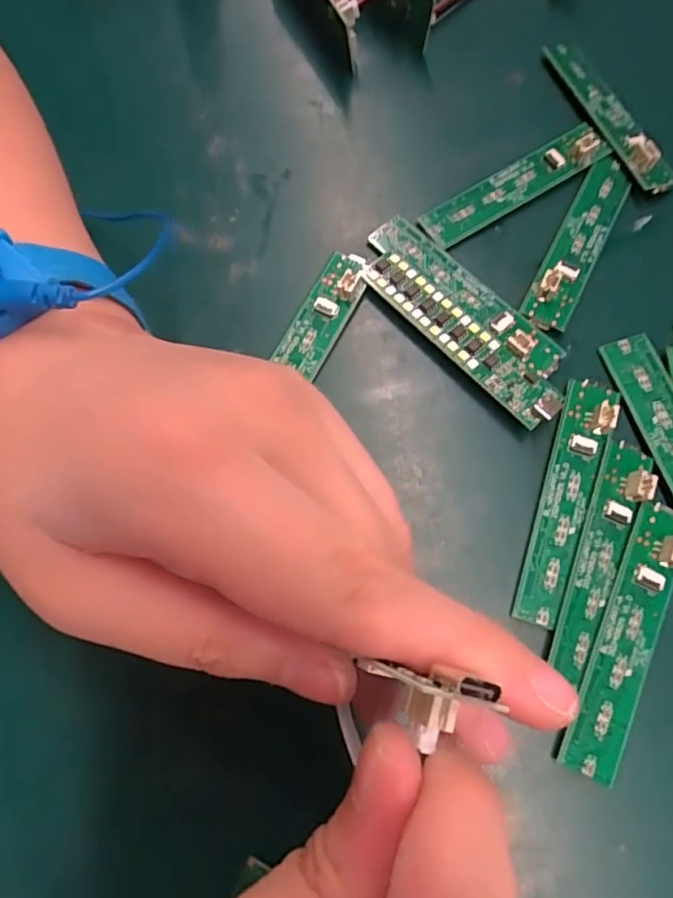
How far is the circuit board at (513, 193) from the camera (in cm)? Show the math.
Edges: (427, 236), (599, 137)
True size ≈ 7.7 cm
Size in the image = √((599 − 427)² + (236 − 137)²) = 198 px
Focal length ≈ 560 px
Distance from the camera = focal length × true size ÷ size in the image = 560 × 7.7 ÷ 198 = 21.8 cm
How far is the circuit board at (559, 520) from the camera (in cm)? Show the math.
Edges: (597, 382), (533, 625)
True size ≈ 8.1 cm
Size in the image = √((597 − 533)² + (625 − 382)²) = 251 px
Distance from the camera = focal length × true size ÷ size in the image = 560 × 8.1 ÷ 251 = 18.1 cm
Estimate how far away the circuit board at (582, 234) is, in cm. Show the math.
Edges: (619, 163), (537, 326)
True size ≈ 6.9 cm
Size in the image = √((619 − 537)² + (326 − 163)²) = 182 px
Distance from the camera = focal length × true size ÷ size in the image = 560 × 6.9 ÷ 182 = 21.2 cm
